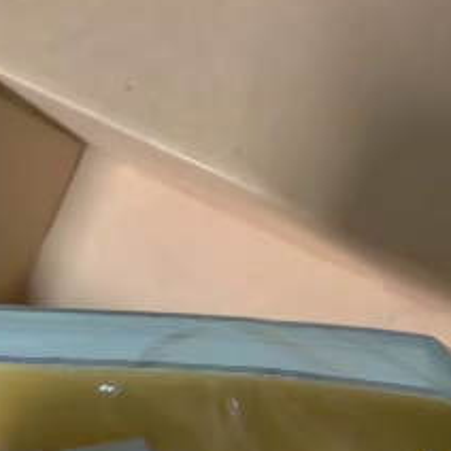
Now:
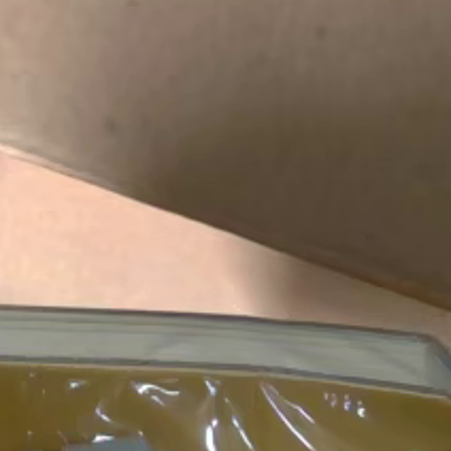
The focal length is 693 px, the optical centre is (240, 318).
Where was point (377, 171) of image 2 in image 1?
[365, 188]
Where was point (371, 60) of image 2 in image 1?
[367, 138]
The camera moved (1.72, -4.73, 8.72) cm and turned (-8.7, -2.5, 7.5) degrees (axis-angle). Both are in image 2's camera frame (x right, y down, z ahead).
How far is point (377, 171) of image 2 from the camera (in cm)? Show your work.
In image 1: (365, 188)
Lens distortion: small
Corrected for the turn = (365, 188) rotated by (8.7, 2.5, -7.5) degrees = (376, 55)
Shift in y = 55 − 171 = -116 px
Pixels from centre = 55 − 318 = -263 px
Depth = (focal length × move down − pixels from centre × move ahead) ÷ shift = (693 × (-4.73) − (-263) × 8.72) ÷ (-116) = (-3277.89 − (-2293.36)) ÷ (-116) = -984.53 ÷ (-116) = 8.5 cm
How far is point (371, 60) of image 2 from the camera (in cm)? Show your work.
In image 1: (367, 138)
Lens distortion: small
Corrected for the turn = (367, 138) rotated by (8.7, 2.5, -7.5) degrees = (373, 0)
Shift in y = 0 − 60 = -60 px
Pixels from centre = 0 − 318 = -318 px
Depth = (focal length × move down − pixels from centre × move ahead) ÷ shift = (693 × (-4.73) − (-318) × 8.72) ÷ (-60) = (-3277.89 − (-2772.96)) ÷ (-60) = -504.93 ÷ (-60) = 8.4 cm
